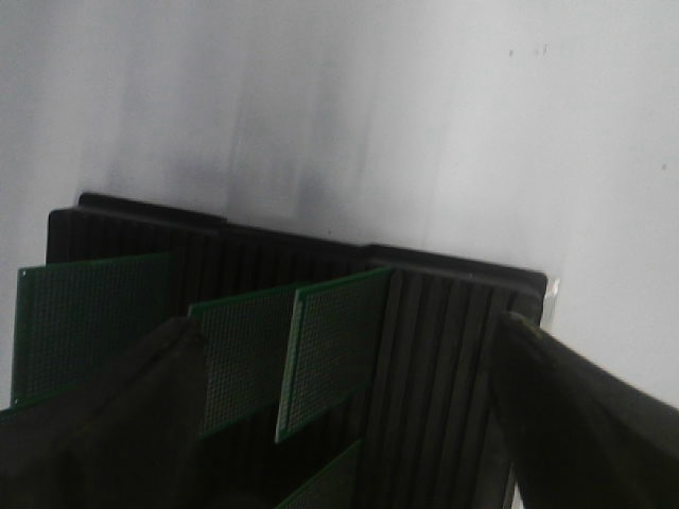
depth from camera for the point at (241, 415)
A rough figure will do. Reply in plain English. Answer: Judging by eye, the point at (241, 415) is 224 millimeters from the camera.
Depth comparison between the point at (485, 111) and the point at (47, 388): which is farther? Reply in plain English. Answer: When the point at (485, 111) and the point at (47, 388) are compared by camera distance, the farther is the point at (485, 111).
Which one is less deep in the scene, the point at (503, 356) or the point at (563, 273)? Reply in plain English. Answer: In the depth comparison of the point at (503, 356) and the point at (563, 273), the closer one is the point at (503, 356).
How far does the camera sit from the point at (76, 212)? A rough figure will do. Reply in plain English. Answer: The distance between the lens and the point at (76, 212) is 283 millimeters.
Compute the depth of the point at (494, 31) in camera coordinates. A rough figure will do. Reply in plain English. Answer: The distance between the lens and the point at (494, 31) is 278 millimeters.
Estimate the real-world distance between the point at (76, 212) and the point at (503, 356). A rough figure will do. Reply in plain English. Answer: The point at (503, 356) lies at a distance from the point at (76, 212) of about 252 millimeters.
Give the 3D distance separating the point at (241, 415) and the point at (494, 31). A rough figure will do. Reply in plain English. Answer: The distance from the point at (241, 415) to the point at (494, 31) is 229 millimeters.
